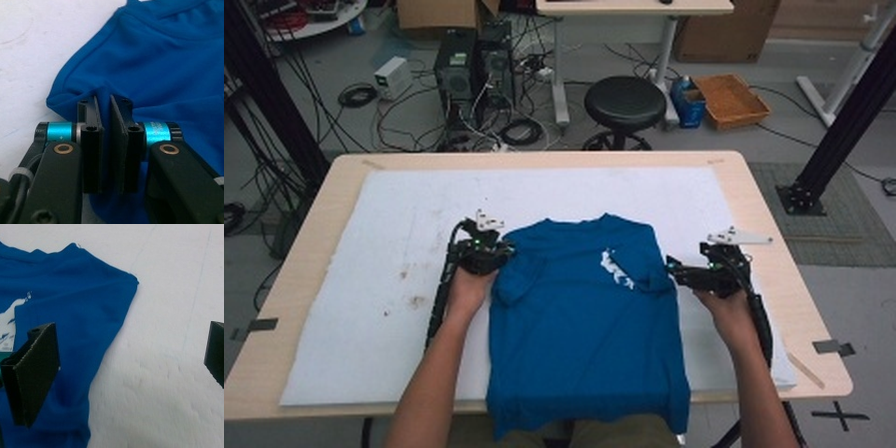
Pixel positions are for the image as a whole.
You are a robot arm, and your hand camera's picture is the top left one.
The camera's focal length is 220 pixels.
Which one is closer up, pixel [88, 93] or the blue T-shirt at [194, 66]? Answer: pixel [88, 93]
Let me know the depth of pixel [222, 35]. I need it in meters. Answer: 0.158 meters
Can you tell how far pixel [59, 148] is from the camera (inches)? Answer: 2.9 inches
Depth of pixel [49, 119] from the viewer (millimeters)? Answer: 105 millimeters
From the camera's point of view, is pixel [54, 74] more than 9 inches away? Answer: nope
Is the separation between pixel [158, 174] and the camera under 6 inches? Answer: yep
